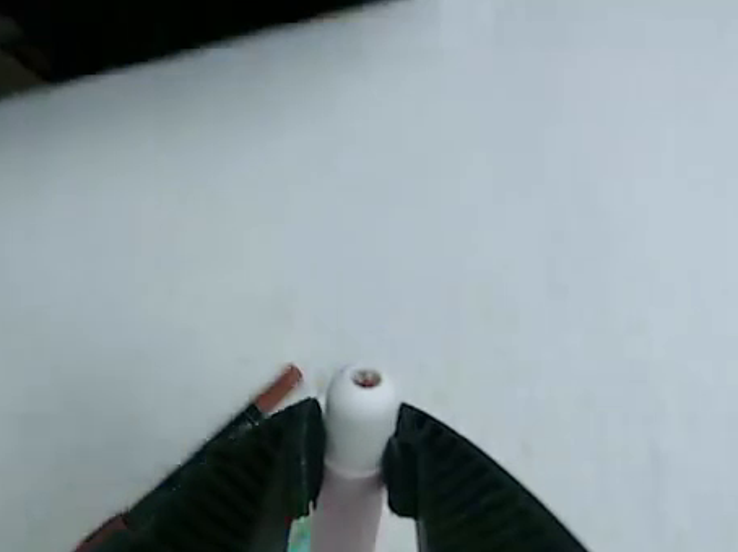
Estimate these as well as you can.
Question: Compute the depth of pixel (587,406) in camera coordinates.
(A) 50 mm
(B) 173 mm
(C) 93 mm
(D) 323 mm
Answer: D

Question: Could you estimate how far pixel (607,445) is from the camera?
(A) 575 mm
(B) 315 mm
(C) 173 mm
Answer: B

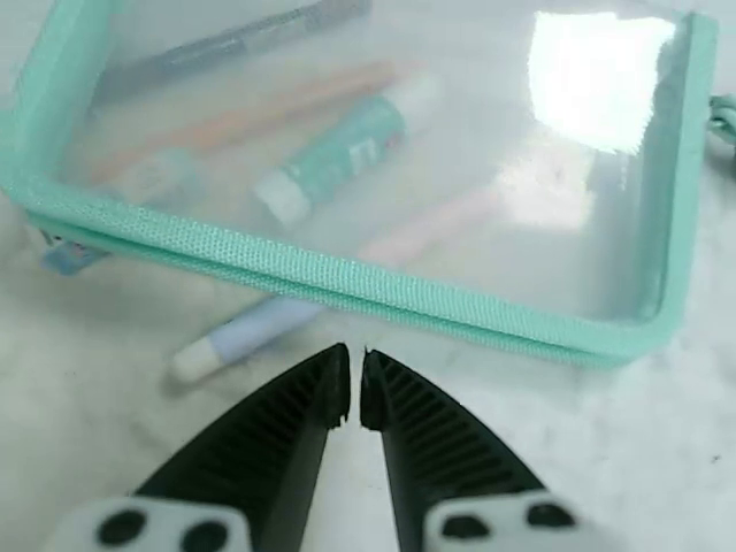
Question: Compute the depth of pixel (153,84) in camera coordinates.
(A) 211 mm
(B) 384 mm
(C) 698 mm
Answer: A

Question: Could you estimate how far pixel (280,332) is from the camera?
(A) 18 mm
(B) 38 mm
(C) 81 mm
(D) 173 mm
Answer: D

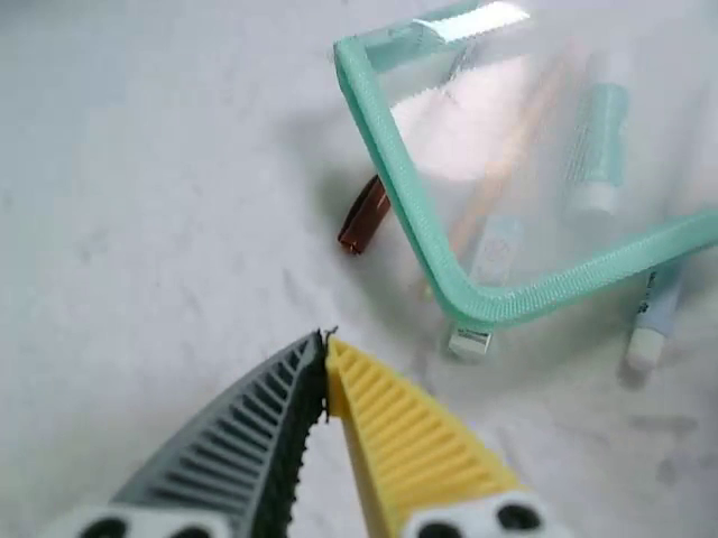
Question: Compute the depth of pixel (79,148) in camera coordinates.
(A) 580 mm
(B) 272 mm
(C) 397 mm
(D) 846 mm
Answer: B

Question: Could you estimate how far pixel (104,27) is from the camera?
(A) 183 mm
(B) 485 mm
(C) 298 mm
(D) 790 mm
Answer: C

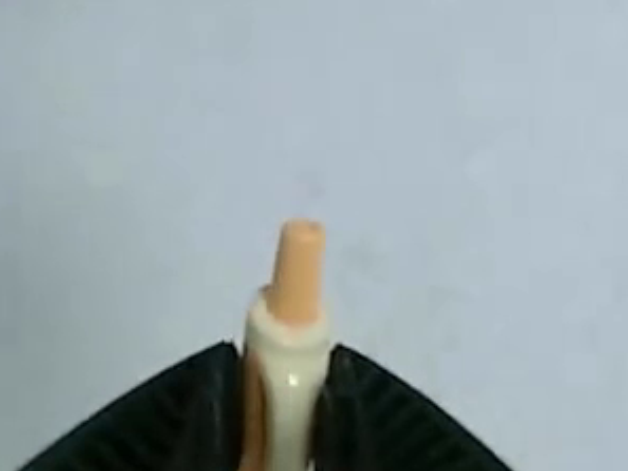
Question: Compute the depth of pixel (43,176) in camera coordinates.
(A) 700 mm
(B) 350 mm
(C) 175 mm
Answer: B

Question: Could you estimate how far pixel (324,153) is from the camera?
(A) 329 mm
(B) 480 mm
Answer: A

